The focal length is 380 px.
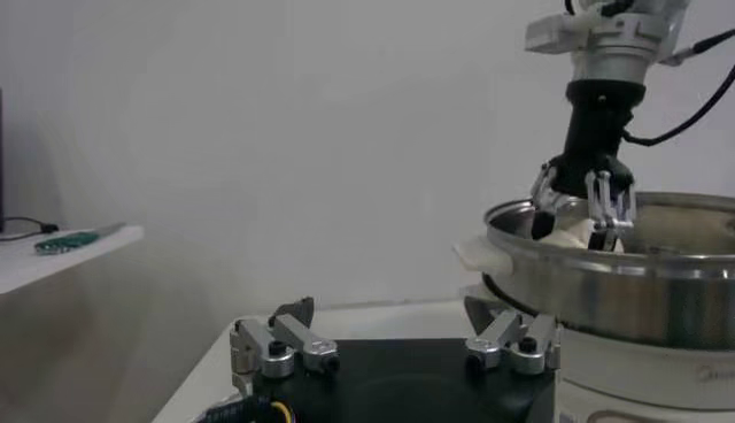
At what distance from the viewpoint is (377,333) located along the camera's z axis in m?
0.644

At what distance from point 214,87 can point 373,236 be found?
39.7 centimetres

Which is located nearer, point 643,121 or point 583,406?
point 583,406

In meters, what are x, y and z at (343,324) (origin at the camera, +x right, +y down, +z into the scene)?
(-0.049, 0.198, 0.683)

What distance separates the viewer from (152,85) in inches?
26.67

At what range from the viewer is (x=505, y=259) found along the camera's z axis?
1.206 feet

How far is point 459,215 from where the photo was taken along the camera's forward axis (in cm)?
71.4

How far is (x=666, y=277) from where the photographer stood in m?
0.278

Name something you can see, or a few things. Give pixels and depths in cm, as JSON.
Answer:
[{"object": "steamer", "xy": [643, 276], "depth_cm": 28.4}]

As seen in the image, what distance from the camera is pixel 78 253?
0.494 m

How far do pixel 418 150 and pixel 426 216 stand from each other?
12.5 centimetres

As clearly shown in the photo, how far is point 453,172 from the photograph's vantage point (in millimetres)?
697

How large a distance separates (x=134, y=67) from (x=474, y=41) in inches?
23.88

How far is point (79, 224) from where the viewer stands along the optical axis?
72.9 cm

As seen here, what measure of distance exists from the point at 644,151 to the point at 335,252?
59.8cm

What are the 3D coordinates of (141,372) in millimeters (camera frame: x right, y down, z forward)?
(-487, 335, 794)

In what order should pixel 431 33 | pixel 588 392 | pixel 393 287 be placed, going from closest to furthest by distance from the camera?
pixel 588 392 < pixel 431 33 < pixel 393 287

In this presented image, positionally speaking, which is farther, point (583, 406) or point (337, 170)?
point (337, 170)
